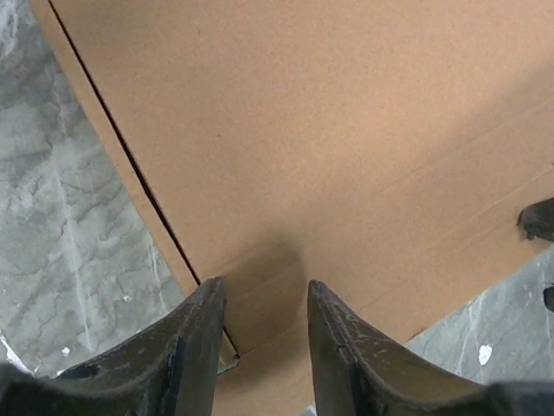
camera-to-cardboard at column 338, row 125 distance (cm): 17
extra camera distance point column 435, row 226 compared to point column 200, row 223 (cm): 3
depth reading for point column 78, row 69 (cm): 14
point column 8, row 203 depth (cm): 16
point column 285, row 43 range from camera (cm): 16
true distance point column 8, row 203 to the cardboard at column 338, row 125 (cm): 12
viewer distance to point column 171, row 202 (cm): 15
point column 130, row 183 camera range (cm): 15
